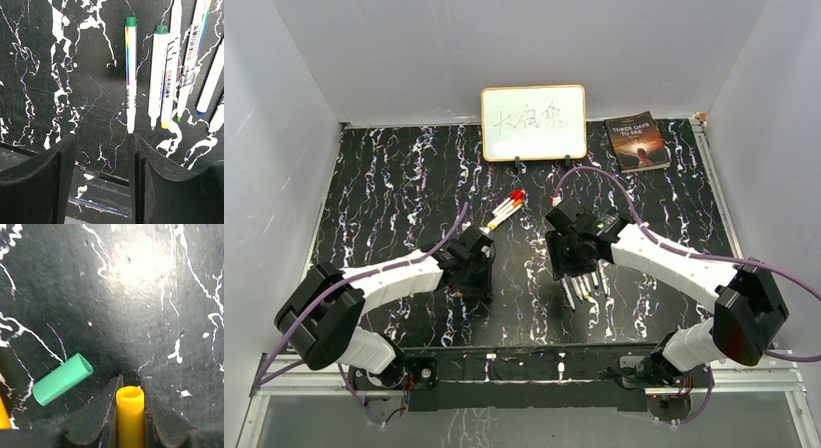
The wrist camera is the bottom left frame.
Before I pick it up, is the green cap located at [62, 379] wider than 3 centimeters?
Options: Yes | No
No
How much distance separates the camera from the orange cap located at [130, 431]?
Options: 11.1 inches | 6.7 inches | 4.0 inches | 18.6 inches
4.0 inches
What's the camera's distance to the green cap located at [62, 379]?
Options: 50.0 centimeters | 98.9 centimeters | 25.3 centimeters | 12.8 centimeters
12.8 centimeters
